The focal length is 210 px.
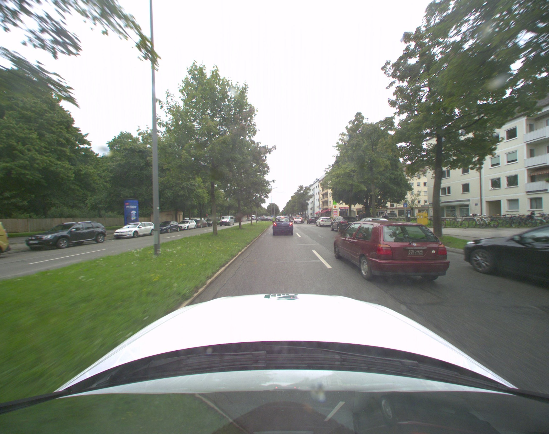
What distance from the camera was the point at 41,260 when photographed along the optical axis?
8414 millimetres

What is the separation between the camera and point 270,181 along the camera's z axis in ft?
64.2

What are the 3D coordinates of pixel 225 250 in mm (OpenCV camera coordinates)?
(-2023, 1317, 7830)

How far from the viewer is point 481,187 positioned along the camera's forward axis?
96.6ft

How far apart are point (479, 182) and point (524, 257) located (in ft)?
116

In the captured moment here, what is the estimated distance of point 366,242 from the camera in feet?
16.1

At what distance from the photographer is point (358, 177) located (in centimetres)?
1975

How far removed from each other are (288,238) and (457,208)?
34.6 meters

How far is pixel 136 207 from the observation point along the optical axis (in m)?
23.9

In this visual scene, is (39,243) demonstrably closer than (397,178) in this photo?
Yes

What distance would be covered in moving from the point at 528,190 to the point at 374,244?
33.7 m

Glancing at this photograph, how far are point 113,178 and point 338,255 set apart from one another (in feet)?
98.5

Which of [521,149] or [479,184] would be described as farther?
[479,184]

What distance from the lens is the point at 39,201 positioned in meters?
47.9

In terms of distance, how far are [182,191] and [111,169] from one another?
876 centimetres

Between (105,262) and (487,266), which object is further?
(105,262)

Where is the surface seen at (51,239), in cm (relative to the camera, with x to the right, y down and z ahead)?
(-1379, 144, 1248)

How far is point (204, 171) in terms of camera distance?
10788 mm

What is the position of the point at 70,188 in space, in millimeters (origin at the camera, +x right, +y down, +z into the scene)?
(-20329, -2628, 20127)

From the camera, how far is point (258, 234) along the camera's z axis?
15593 mm

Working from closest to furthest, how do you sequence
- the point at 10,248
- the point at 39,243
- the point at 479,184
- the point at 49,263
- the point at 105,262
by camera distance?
the point at 105,262, the point at 49,263, the point at 10,248, the point at 39,243, the point at 479,184

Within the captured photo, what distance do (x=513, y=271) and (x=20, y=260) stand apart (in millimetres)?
16993

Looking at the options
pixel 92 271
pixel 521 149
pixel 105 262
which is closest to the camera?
pixel 92 271
